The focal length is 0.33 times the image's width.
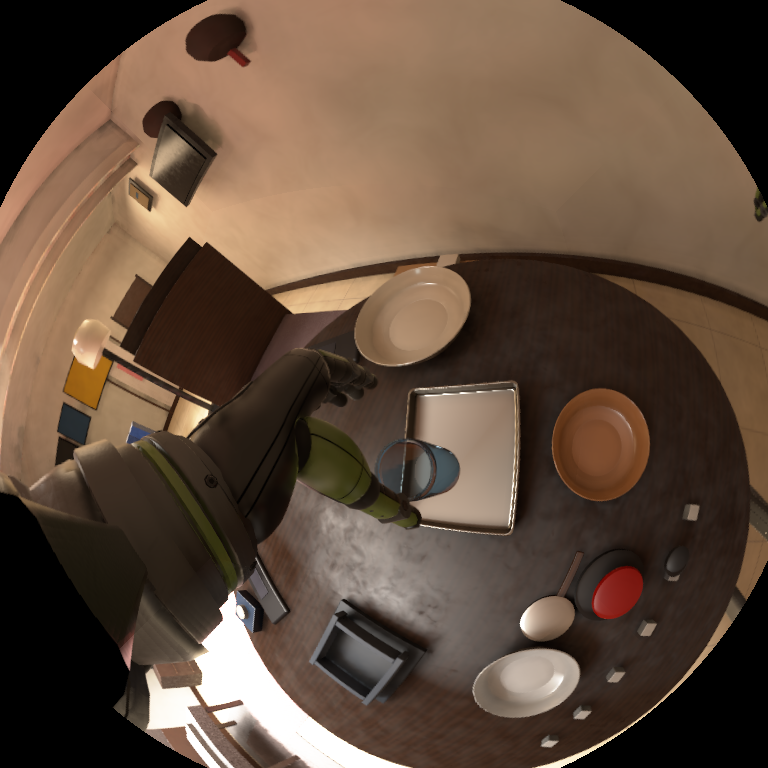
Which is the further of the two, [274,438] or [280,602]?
[280,602]

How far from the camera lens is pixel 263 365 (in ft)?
3.45

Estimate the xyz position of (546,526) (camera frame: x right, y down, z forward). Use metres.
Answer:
(0.226, 0.198, 0.265)

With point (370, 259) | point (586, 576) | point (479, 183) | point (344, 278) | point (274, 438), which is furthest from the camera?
point (344, 278)

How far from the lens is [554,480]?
288mm

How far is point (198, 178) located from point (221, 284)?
4.462ft

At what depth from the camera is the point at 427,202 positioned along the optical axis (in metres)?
1.23

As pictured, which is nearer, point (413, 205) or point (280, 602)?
point (280, 602)

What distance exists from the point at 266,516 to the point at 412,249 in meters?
1.91

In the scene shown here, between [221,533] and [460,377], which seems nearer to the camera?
[221,533]

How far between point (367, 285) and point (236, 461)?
216.3cm

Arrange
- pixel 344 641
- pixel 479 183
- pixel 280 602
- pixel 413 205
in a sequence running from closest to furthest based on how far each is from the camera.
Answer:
pixel 344 641
pixel 280 602
pixel 479 183
pixel 413 205

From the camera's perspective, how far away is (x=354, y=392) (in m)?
0.22

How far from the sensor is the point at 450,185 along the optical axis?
3.482 feet

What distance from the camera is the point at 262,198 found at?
4.974 feet

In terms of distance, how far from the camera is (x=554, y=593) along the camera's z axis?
20.9 centimetres

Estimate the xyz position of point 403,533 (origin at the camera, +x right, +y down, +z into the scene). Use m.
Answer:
(0.032, 0.243, 0.364)

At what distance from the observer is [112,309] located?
2.56m

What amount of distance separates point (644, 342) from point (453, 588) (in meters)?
0.51

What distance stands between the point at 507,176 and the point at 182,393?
3415 millimetres

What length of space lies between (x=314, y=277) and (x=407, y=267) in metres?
1.73

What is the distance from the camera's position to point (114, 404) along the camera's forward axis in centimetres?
283.3

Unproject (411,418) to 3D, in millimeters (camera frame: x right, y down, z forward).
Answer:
(46, 57, 420)
